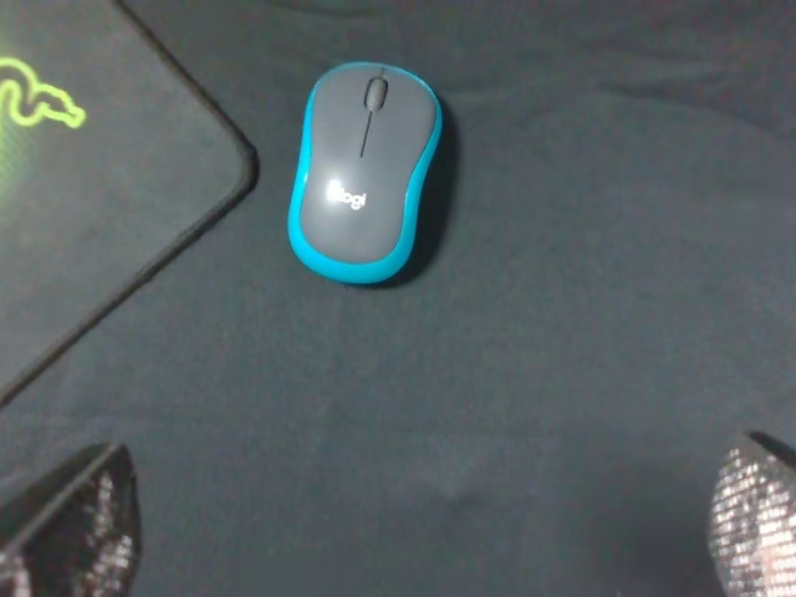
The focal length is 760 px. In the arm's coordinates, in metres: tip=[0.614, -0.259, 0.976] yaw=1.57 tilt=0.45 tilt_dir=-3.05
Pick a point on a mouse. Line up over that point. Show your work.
Mouse: pixel (365, 172)
Spot straight below the gripper: (410, 391)
Offset right in the picture: about -0.019 m
Offset up in the picture: about 0.091 m
Picture right, in the arm's axes = (cos(yaw), sin(yaw)) = (cos(1.57), sin(1.57)) = (0.001, 1.000)
Picture up, in the arm's axes = (-sin(yaw), cos(yaw)) = (-1.000, 0.001)
Move = offset right * picture right + offset up * picture up = -0.019 * (0.001, 1.000) + 0.091 * (-1.000, 0.001) = (-0.091, -0.019) m
Goal = tip + move = (0.614, -0.259) + (-0.091, -0.019) = (0.523, -0.278) m
Length of the move = sqrt((-0.091)^2 + (-0.019)^2) = 0.093 m
Lined up before moving (within 0.02 m)? 0.093 >= 0.02, so no
